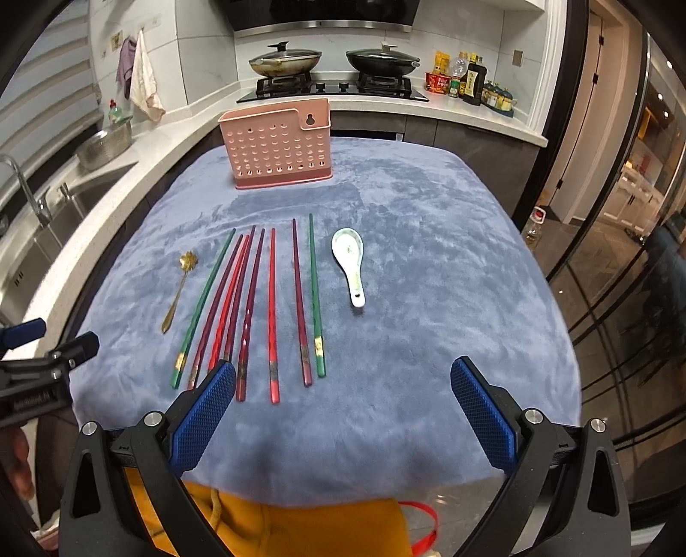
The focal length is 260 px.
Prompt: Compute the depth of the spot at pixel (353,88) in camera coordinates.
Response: Around 883 mm.

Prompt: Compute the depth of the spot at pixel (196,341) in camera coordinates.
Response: Around 257 mm.

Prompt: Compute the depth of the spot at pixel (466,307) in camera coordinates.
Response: Around 283 mm.

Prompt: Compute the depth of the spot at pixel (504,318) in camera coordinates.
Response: Around 271 mm.

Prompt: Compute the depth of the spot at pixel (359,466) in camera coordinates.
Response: Around 181 mm.

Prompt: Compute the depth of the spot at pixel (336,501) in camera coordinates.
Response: Around 169 mm.

